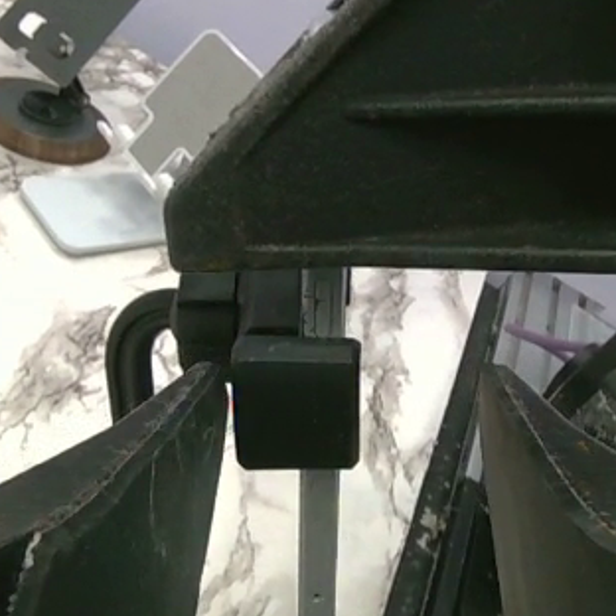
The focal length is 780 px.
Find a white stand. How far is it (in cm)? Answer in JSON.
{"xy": [174, 127], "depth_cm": 47.7}
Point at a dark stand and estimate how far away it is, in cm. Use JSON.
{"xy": [68, 20], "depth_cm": 48.8}
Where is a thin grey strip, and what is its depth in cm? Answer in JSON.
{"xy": [318, 583], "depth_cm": 16.5}
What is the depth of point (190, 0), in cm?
68.8
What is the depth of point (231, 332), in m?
0.154
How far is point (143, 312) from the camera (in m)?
0.195
